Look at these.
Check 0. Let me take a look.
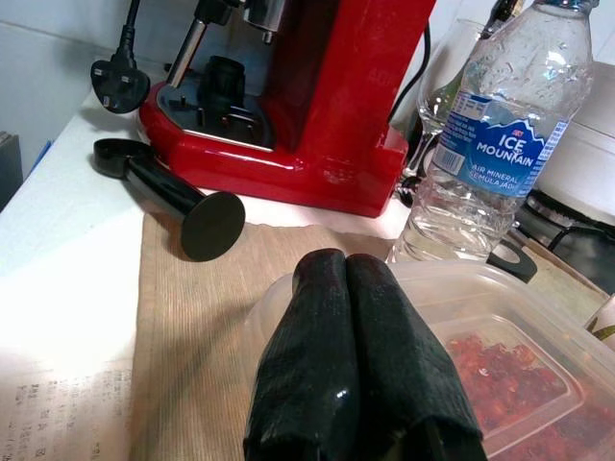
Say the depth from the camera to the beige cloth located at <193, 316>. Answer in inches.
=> 8.1 inches
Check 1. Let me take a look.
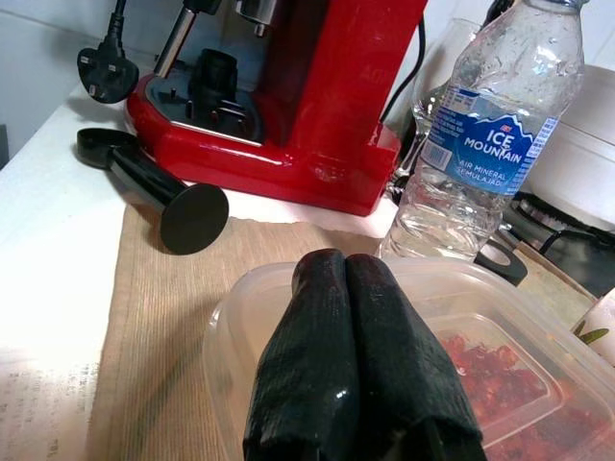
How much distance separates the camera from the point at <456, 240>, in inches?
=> 9.8 inches
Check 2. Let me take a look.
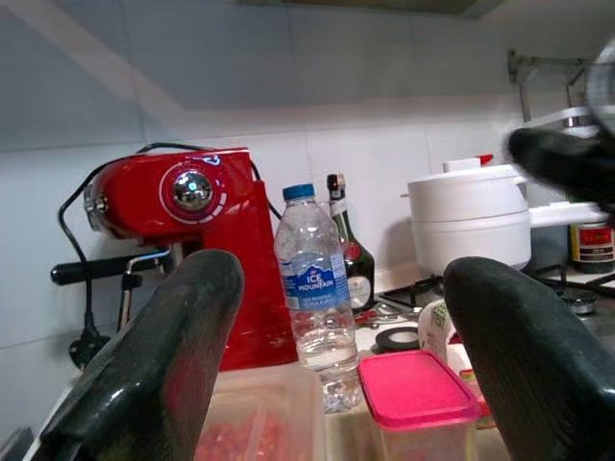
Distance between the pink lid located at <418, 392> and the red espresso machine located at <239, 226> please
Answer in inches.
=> 11.7 inches
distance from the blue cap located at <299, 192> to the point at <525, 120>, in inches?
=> 30.2 inches
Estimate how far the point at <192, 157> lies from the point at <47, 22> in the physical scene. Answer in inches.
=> 13.2 inches
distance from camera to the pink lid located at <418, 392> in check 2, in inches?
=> 9.9 inches
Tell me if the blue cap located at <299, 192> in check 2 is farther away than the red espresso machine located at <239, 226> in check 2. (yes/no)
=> no
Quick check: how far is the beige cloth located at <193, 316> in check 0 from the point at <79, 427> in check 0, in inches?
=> 2.8 inches
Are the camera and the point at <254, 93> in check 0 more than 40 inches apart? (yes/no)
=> no
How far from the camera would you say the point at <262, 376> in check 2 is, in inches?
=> 13.2 inches
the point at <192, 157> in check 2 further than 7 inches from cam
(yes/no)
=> yes
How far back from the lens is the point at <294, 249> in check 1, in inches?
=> 11.5 inches
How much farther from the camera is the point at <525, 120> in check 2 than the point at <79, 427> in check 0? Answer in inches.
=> 29.7 inches
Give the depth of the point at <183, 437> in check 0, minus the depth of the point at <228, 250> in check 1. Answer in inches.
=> -4.3 inches
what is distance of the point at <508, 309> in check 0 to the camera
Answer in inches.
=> 8.4 inches
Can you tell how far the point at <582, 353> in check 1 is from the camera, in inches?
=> 7.3 inches
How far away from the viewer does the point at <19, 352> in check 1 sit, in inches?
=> 6.2 inches
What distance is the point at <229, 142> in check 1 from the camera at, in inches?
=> 12.9 inches
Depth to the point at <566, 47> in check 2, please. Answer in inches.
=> 36.4 inches
